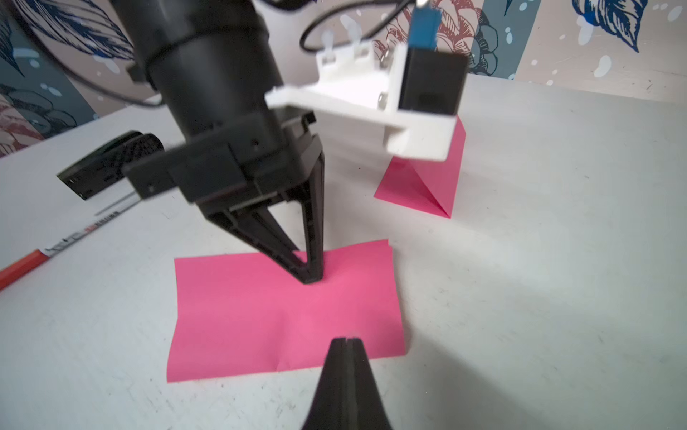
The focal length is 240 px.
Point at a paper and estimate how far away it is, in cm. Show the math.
Pixel: (256, 321)
Edge pixels: (177, 320), (397, 297)
Apparent size = √((397 - 177)² + (320 - 297)²) = 221 px
Physical size ≈ 14.9 cm
Distance from the camera = focal length × physical size / apparent size = 240 × 14.9 / 221 = 16.2 cm
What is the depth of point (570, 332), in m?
0.155
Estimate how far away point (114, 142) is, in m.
0.311
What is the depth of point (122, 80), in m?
0.501
